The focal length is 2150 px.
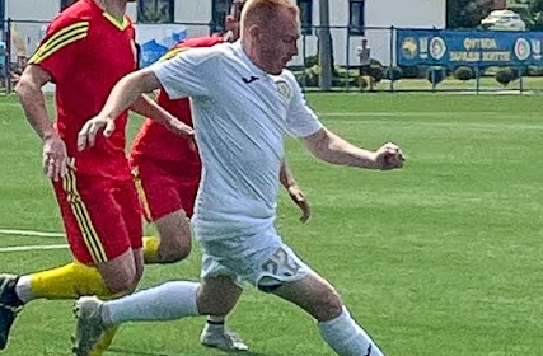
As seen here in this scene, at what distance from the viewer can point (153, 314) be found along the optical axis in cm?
970

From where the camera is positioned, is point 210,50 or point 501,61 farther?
point 501,61

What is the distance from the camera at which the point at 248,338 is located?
38.5 ft

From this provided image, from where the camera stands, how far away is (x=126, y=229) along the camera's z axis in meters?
10.2

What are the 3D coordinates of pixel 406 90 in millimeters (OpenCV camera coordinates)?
(4254, -2749, 67983)

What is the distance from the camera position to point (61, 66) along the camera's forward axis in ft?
33.0

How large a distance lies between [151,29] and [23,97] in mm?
55551

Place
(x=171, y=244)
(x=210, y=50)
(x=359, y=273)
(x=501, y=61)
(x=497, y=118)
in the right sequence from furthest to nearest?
(x=501, y=61)
(x=497, y=118)
(x=359, y=273)
(x=171, y=244)
(x=210, y=50)

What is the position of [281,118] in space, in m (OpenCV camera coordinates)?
(0.04, -0.25, 9.22)

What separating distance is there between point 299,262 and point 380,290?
4.95 metres

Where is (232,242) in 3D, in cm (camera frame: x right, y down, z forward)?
(-16, 27, 901)

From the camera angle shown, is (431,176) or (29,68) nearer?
(29,68)

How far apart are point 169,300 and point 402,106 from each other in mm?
42965

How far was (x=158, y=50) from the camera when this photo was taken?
61808 millimetres

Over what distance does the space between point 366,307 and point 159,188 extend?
80.2 inches

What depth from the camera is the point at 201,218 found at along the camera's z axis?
9104mm

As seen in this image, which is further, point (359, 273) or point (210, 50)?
point (359, 273)

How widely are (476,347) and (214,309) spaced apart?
2.27 m

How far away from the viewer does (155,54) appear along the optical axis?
60748mm

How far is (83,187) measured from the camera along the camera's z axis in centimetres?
1001

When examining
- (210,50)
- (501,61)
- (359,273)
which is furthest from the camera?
(501,61)

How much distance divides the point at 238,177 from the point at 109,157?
1.27m

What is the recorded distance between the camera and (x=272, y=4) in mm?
8942
